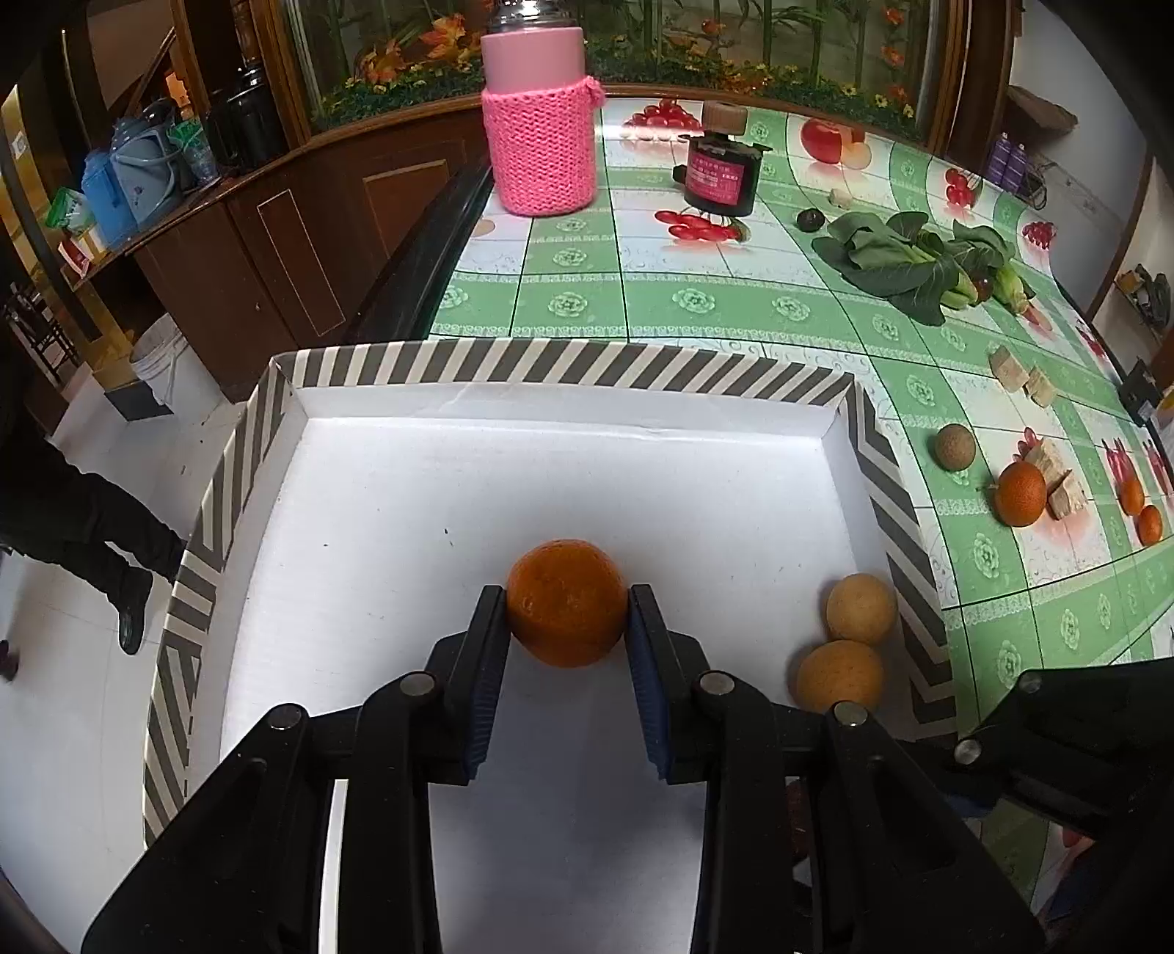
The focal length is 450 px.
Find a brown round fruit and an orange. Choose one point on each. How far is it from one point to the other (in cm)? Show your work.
Brown round fruit: pixel (954, 447), depth ≈ 14.9 cm
Orange: pixel (566, 603), depth ≈ 10.5 cm
Offset across the image ≈ 18.2 cm
Depth offset = 14.9 - 10.5 = 4.4 cm
Total distance = √(offset across the image² + depth offset²) = √(18.2² + 4.4²) = 18.7 cm
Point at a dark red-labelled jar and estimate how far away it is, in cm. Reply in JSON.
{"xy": [720, 175], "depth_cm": 26.2}
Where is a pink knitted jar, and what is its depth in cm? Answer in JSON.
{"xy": [542, 121], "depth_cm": 22.2}
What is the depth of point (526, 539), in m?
0.145
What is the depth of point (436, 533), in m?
0.145
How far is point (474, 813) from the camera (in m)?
0.099
